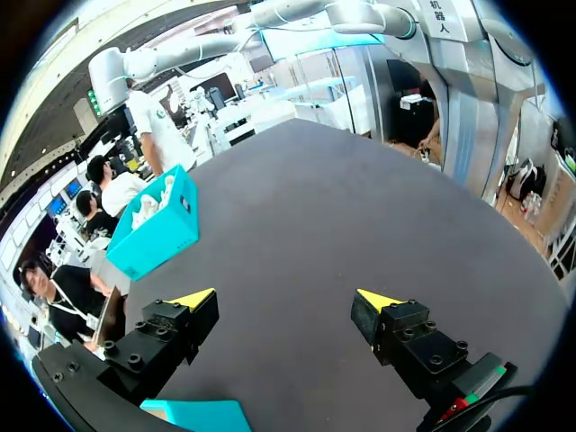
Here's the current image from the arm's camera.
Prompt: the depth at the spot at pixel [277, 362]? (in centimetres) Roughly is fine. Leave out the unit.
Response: 23

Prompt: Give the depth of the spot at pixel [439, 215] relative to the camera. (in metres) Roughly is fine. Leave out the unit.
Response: 0.30

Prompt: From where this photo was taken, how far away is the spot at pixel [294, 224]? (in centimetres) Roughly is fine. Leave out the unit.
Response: 42

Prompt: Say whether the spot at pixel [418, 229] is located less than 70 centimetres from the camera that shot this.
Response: yes

